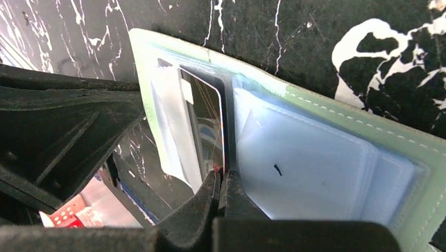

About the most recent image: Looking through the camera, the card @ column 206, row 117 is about 0.144 metres away.
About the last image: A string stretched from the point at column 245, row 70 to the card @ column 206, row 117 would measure 0.035 metres.
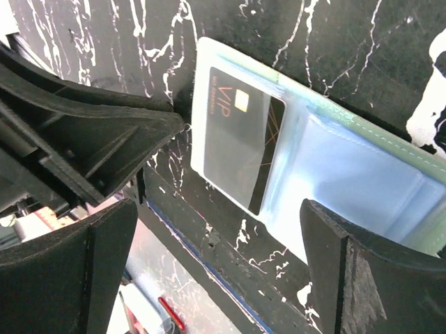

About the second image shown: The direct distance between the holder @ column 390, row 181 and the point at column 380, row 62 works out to 0.049 metres.
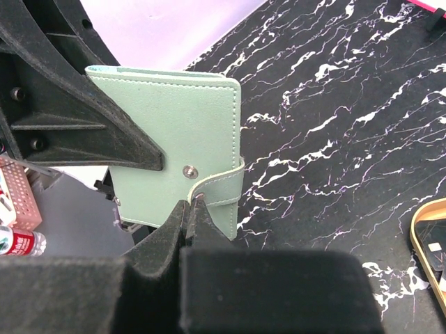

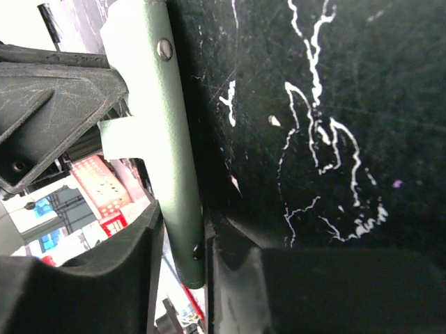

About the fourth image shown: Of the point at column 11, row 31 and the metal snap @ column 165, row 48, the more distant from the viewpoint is the point at column 11, row 31.
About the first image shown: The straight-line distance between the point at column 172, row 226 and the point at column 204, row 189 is 0.035 metres.
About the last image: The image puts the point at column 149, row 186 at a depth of 0.322 metres.
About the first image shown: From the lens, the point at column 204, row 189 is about 0.113 metres away.
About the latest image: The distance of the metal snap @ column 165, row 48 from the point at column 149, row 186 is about 0.245 metres.
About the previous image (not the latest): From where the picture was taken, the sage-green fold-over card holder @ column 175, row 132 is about 0.150 metres away.
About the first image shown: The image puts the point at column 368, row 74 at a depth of 0.087 metres.
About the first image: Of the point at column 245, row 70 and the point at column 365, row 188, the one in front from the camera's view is the point at column 365, row 188.
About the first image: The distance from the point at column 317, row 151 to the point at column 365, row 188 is 0.020 metres.
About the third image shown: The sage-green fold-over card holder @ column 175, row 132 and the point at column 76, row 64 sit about 0.066 metres from each other.
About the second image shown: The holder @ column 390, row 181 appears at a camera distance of 0.124 metres.
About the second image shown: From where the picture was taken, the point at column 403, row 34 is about 0.107 metres away.
